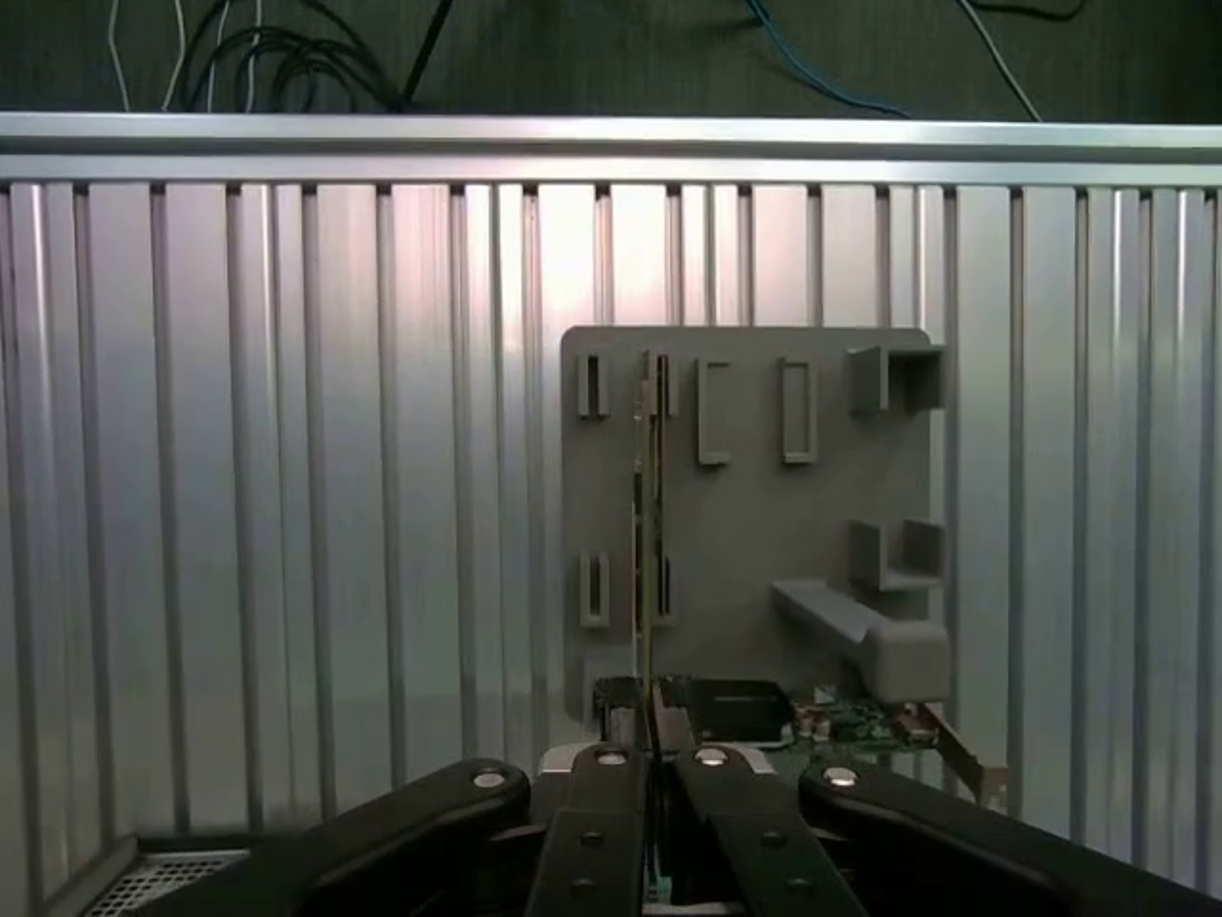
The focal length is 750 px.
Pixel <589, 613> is 27 mm above the work surface.
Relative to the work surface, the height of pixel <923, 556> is 30 mm.
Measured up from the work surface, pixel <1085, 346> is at 0 mm.
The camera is 419 mm above the work surface.
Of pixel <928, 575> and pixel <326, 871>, pixel <928, 575> is lower.
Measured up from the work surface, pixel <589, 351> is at 31 mm.
